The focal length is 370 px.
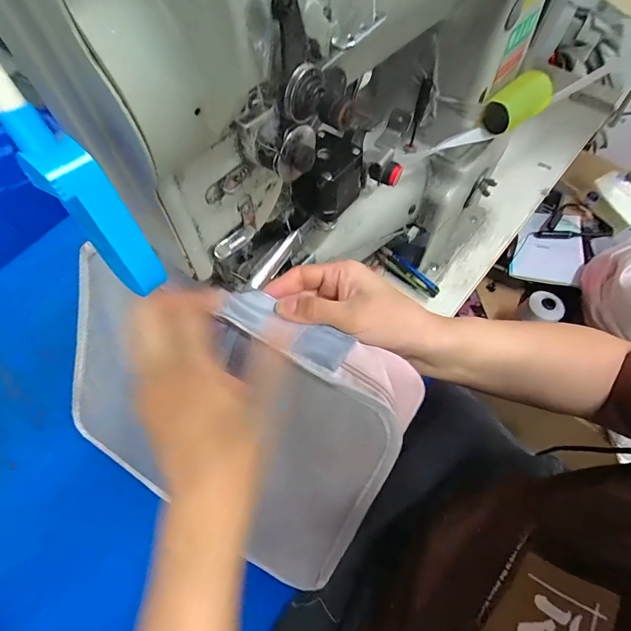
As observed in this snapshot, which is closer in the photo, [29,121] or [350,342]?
[29,121]

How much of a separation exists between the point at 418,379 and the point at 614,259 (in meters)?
0.63

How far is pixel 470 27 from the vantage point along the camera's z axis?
0.31 metres

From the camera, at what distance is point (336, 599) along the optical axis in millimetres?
441

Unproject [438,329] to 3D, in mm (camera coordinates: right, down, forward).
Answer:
(95, 11, 283)

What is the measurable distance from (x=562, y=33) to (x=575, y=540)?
1.30m

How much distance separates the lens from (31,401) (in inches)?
17.31

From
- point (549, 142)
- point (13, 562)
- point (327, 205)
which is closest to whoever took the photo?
point (327, 205)

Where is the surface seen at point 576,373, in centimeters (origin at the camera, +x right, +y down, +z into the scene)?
(23.3, 5.2, 32.9)

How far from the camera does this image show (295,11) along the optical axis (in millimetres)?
139

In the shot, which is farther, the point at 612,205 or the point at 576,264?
the point at 612,205

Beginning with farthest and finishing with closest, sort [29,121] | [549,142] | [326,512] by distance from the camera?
[549,142], [326,512], [29,121]

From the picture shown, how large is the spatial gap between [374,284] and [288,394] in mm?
106

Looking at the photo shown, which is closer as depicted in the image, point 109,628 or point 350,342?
point 350,342

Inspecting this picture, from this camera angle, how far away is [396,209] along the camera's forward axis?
40.4 cm

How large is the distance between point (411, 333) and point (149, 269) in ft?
0.63

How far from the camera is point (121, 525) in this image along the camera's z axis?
1.368 feet

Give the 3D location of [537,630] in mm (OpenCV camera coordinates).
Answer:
(157, 223, 260)

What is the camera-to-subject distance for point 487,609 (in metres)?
0.29

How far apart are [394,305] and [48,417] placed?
1.403ft

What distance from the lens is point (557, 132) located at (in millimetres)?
684

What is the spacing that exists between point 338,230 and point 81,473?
395mm

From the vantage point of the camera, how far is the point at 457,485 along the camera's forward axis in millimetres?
445
